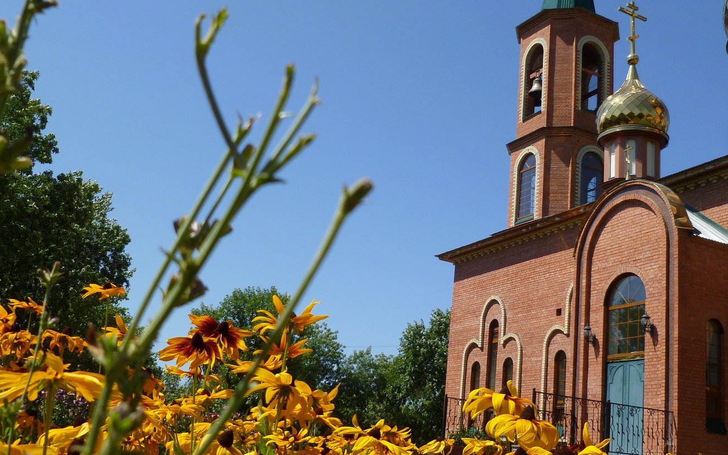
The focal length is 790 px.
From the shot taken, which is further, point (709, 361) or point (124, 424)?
point (709, 361)

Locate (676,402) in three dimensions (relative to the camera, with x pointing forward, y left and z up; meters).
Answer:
(14.18, -5.65, -3.16)

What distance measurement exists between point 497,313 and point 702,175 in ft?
24.1

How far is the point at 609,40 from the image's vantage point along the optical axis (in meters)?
24.9

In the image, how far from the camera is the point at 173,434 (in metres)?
2.85

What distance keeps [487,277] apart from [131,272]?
12.9 m

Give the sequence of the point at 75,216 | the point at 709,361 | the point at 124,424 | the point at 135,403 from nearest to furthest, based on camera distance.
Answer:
the point at 124,424
the point at 135,403
the point at 709,361
the point at 75,216

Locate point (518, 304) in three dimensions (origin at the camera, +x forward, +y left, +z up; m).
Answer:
(21.48, -4.22, -2.10)

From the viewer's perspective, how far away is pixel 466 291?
944 inches

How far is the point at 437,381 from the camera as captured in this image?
37469 millimetres

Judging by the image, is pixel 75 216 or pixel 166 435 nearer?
pixel 166 435

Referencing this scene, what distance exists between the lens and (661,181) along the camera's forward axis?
17.9 m

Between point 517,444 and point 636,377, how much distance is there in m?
14.2

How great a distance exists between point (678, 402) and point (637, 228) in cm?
383

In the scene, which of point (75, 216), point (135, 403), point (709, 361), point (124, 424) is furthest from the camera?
point (75, 216)

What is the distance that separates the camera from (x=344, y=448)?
3770 millimetres

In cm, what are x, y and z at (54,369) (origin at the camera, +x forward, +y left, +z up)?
(136, 52, -24)

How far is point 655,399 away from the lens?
14.7 m

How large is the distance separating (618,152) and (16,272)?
15.4 metres

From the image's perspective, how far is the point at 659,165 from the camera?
67.0ft

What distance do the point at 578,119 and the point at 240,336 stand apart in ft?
73.7

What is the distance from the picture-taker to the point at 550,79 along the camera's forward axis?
24004 millimetres

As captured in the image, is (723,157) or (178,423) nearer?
(178,423)
